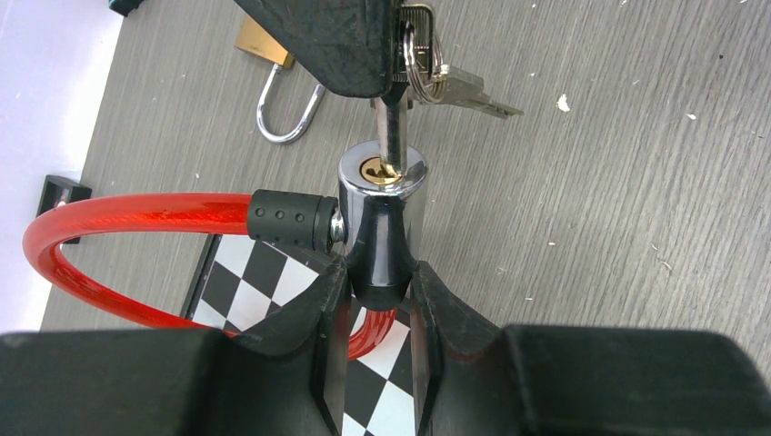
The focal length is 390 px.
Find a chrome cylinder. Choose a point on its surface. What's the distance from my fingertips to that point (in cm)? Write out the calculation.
Where the fingertips would meet: at (377, 267), depth ~ 14.9 cm
Chrome cylinder: at (381, 208), depth ~ 10.0 cm
Forward = object depth - fingertip depth = 10.0 - 14.9 = -4.9 cm
Right of the fingertips ~ 0.2 cm
Down from the fingertips ~ -2.1 cm
Distance = sqrt(forward**2 + right**2 + down**2) = sqrt((-4.9)**2 + 0.2**2 + (-2.1)**2) = 5.3 cm
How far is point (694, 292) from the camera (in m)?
0.20
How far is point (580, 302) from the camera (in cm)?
21.7
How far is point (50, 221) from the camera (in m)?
0.14
